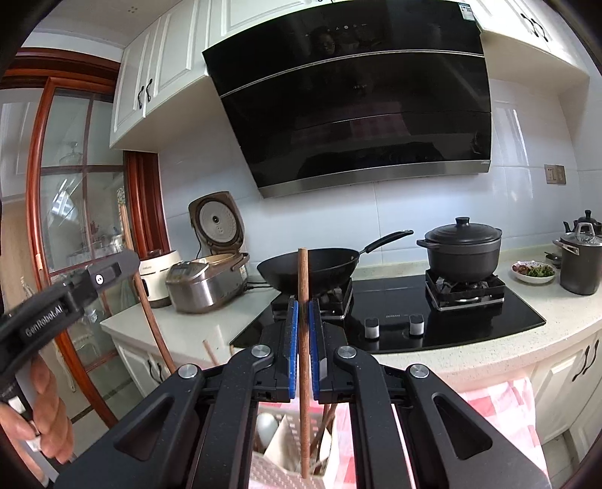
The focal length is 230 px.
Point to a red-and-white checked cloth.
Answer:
(504, 414)

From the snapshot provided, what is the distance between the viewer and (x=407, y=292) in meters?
0.67

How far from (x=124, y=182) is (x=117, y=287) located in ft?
2.15

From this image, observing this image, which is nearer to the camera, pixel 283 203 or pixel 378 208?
pixel 378 208

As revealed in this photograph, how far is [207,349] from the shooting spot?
1.654 feet

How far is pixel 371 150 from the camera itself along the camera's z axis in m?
0.69

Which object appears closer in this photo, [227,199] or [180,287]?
[180,287]

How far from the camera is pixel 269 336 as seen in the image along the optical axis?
0.292 feet

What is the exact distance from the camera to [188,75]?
23.32 inches

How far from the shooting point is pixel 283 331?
0.09 m

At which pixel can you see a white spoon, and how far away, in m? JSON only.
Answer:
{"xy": [266, 425], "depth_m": 0.249}

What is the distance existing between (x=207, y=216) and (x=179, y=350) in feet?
2.02

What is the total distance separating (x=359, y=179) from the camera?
77.5cm

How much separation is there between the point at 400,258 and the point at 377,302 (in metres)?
0.31

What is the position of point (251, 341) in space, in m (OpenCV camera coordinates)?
(-0.127, 0.232, 0.543)

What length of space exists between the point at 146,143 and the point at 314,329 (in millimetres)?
1359

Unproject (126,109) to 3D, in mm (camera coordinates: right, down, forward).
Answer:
(-842, -669, 718)

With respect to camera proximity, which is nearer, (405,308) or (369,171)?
(405,308)

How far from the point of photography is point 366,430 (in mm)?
45
